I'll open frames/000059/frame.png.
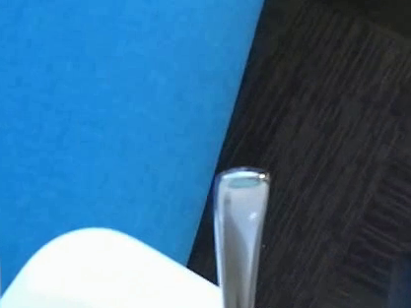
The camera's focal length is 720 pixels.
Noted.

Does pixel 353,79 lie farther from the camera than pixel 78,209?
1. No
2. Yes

2.

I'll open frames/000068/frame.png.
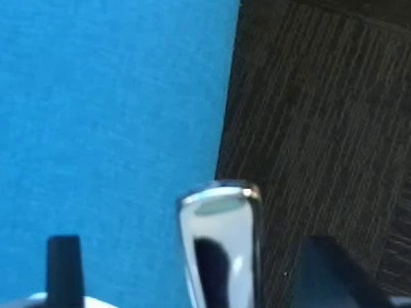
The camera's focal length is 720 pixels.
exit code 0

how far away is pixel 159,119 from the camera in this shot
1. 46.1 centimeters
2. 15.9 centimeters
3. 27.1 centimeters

1.

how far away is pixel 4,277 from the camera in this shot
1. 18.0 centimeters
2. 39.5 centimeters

2.

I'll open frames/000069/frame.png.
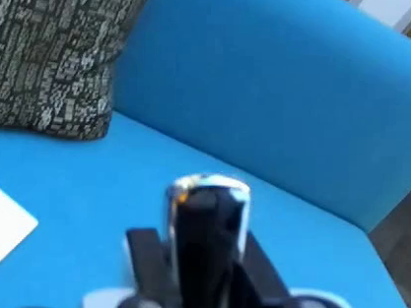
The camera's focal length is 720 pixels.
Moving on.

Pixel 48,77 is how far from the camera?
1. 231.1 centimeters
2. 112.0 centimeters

2.

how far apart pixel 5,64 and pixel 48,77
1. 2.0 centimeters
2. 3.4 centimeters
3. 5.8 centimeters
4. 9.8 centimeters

4.

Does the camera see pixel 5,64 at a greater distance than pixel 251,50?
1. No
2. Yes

1.

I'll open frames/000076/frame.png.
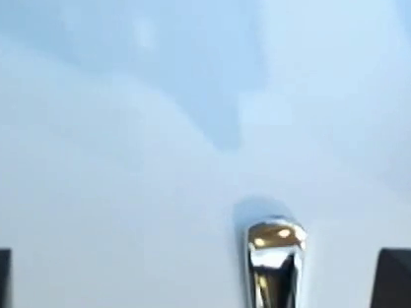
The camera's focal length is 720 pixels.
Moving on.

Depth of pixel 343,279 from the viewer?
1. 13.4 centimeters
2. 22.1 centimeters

2.

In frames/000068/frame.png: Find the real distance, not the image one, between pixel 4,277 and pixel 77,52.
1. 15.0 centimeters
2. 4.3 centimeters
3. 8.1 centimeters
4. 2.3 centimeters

1.

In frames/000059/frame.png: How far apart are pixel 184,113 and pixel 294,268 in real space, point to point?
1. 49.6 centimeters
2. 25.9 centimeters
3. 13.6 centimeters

1.

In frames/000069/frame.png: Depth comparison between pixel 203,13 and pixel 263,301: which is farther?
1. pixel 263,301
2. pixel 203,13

2.

